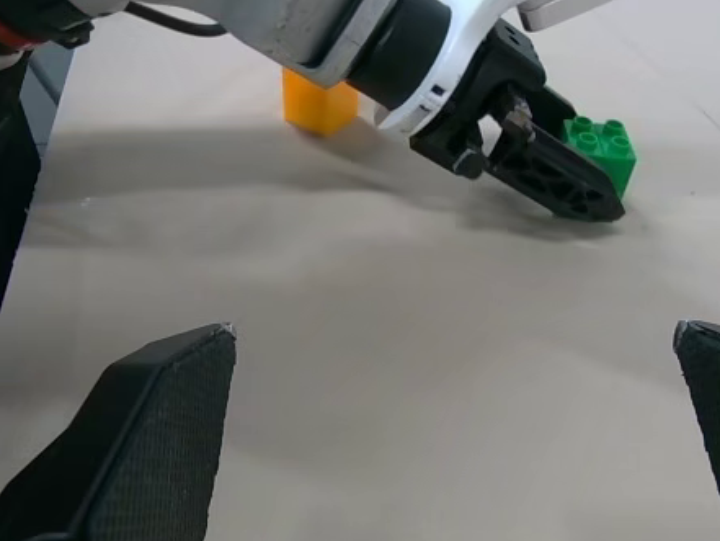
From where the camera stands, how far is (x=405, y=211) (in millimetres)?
306

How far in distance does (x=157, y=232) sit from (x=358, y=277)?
0.299 feet

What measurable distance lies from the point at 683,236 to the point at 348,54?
18.3 centimetres

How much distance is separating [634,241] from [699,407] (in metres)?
0.224

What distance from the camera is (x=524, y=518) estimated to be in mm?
195

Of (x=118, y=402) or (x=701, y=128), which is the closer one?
(x=118, y=402)

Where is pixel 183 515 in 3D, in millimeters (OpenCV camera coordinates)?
(-22, 30, 81)

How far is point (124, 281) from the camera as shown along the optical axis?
267mm

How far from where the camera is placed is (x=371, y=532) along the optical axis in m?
0.193

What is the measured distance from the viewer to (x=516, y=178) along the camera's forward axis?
0.946 feet

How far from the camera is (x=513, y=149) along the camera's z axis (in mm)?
275

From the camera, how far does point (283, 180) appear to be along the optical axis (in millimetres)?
320

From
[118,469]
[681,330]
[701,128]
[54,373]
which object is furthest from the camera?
[701,128]

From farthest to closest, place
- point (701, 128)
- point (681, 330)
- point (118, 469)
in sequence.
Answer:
1. point (701, 128)
2. point (681, 330)
3. point (118, 469)

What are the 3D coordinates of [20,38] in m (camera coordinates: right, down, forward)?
(-0.120, -0.082, 0.236)

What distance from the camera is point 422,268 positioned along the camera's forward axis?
27.8 centimetres

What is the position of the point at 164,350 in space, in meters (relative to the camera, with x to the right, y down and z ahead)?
(-0.025, 0.010, 0.084)

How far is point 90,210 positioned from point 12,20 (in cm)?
9.3

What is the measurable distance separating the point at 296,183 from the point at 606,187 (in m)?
0.146

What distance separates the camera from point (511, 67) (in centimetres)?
26.7

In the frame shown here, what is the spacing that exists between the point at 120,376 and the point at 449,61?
0.207 m

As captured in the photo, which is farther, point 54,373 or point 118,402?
point 54,373

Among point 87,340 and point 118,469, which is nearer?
point 118,469
